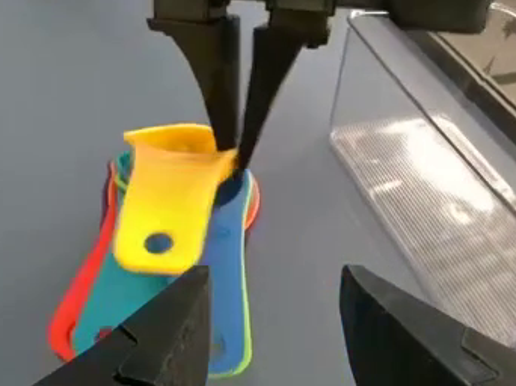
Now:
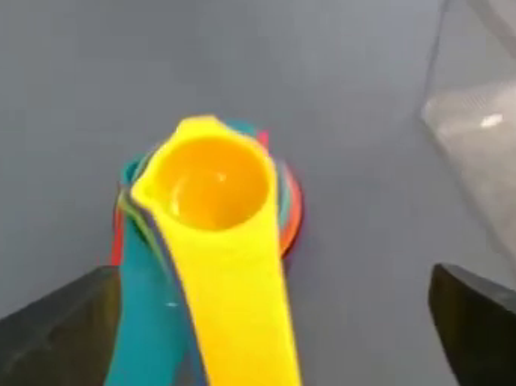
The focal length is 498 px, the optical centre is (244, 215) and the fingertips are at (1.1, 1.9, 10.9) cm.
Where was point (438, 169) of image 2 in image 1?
[342, 179]
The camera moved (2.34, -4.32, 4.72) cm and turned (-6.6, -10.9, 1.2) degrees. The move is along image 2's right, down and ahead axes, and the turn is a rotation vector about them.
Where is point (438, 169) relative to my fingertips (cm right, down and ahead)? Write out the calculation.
In image 1: (342, 179)
Lens distortion: small
Without the rotation = (342, 179) rotated by (6.6, 10.9, -1.2) degrees = (447, 113)
Shift in y = 113 - 169 = -56 px
Pixels from centre = 113 - 215 = -102 px
Depth = (focal length · move down - pixels from centre · move ahead) / shift = (498 · (-4.32) - (-102) · 4.72) / (-56) = (-2151.36 - (-481.44)) / (-56) = -1669.92 / (-56) = 29.8 cm
Right of the camera = (x - centre x) · depth / focal length = (438 - 244) · 29.8 / 498 = 11.6 cm
Down from the camera = (y - centre y) · depth / focal length = (169 - 215) · 29.8 / 498 = -2.8 cm
Offset = (right, down, depth) - fingertips = (11.6, -2.8, 29.8) - (1.1, 1.9, 10.9) = (10.5, -4.7, 18.9) cm
If I closed now, would that point be between the fingertips? no
